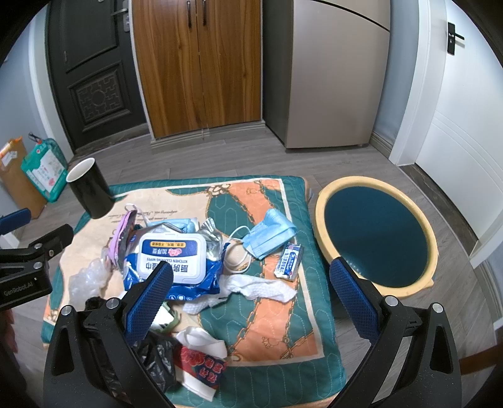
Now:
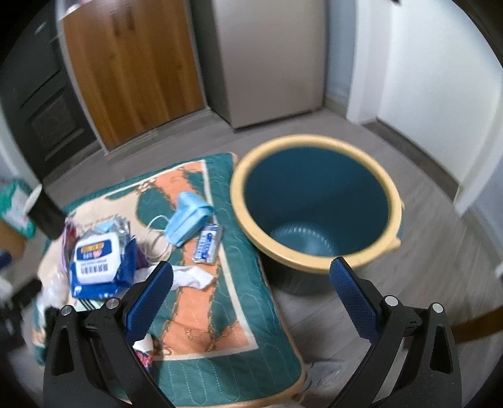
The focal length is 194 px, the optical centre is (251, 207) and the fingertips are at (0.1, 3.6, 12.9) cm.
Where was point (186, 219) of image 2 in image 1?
[275, 236]
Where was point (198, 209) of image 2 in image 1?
[288, 229]
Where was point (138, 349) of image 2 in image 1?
[211, 355]
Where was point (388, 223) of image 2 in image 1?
[427, 266]
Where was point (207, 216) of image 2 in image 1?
[293, 236]
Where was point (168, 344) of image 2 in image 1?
[239, 351]
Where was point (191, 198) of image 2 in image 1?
[280, 217]
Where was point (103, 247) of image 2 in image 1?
[185, 247]
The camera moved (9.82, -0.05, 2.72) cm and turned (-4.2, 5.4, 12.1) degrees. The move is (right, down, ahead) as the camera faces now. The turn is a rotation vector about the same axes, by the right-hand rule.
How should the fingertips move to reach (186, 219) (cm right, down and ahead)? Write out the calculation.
In image 1: (275, 236)
Lens distortion: small
Corrected for the turn = (275, 236) rotated by (4.2, -5.4, -12.1) degrees = (261, 218)
Disparity in x = 261 − 186 = 75 px
Pixels from centre = 261 − 251 = 10 px
Depth = (focal length × move right − pixels from centre × move ahead) ÷ disparity = (194 × 9.82 − 10 × 2.72) ÷ 75 = (1905.08 − 27.2) ÷ 75 = 1877.88 ÷ 75 = 25.0 cm
Right of the camera ≈ -8.8 cm
Down from the camera ≈ 1.6 cm
From the fingertips = (right, down, depth) − fingertips = (-8.8, 1.6, 25.0) − (0.1, 3.6, 12.9) = (-8.9, -2.0, 12.1) cm
Between the fingers? no
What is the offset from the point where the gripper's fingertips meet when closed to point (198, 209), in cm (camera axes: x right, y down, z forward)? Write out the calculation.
In image 1: (288, 229)
Lens distortion: small
Corrected for the turn = (288, 229) rotated by (4.2, -5.4, -12.1) degrees = (272, 208)
Disparity in x = 272 − 198 = 74 px
Pixels from centre = 272 − 251 = 21 px
Depth = (focal length × move right − pixels from centre × move ahead) ÷ disparity = (194 × 9.82 − 21 × 2.72) ÷ 74 = (1905.08 − 57.12) ÷ 74 = 1847.96 ÷ 74 = 25.0 cm
Right of the camera ≈ -7.1 cm
Down from the camera ≈ 0.3 cm
From the fingertips = (right, down, depth) − fingertips = (-7.1, 0.3, 25.0) − (0.1, 3.6, 12.9) = (-7.2, -3.3, 12.1) cm
Between the fingers? no
